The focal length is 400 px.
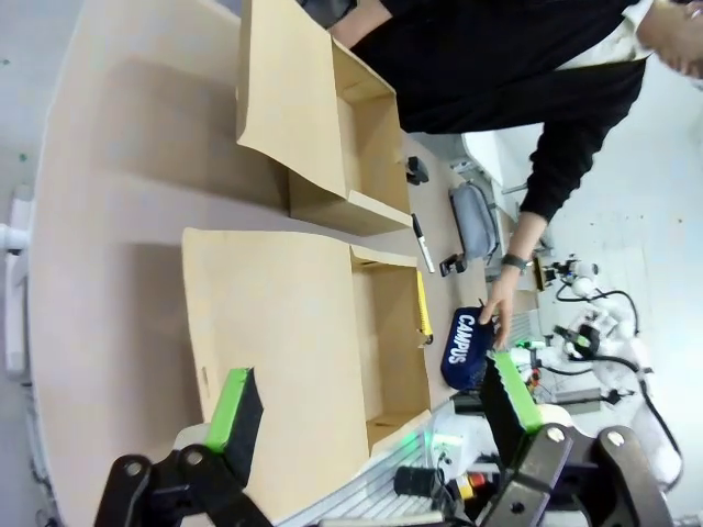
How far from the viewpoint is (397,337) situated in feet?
2.021

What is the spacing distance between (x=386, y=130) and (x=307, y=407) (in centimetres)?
47.3

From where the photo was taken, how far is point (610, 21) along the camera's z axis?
50.3cm

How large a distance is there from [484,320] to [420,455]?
424 mm

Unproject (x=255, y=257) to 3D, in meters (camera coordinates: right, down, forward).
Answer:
(-0.082, -0.010, 0.332)

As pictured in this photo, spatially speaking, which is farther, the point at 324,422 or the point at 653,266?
the point at 653,266

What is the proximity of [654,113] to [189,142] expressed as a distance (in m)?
3.508

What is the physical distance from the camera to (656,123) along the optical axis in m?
2.435

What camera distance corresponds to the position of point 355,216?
504 mm

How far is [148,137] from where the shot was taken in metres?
0.335

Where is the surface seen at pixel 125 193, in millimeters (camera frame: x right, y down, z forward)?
(-201, -67, 312)

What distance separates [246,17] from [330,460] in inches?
16.86

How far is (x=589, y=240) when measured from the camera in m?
2.820

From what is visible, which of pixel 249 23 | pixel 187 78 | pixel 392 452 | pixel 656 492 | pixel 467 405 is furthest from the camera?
pixel 467 405

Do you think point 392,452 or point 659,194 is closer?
point 392,452

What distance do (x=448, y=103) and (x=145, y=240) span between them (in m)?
0.627

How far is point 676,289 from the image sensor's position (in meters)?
2.373

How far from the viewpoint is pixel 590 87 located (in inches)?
23.75

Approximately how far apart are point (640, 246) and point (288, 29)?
3.232 m

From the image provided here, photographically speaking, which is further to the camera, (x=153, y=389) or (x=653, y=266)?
(x=653, y=266)

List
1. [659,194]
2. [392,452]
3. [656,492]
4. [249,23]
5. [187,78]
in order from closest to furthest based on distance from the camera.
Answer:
[656,492]
[249,23]
[187,78]
[392,452]
[659,194]

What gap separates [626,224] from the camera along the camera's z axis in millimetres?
2646

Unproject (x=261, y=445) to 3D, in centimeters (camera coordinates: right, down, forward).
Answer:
(-7.2, 14.1, 29.4)
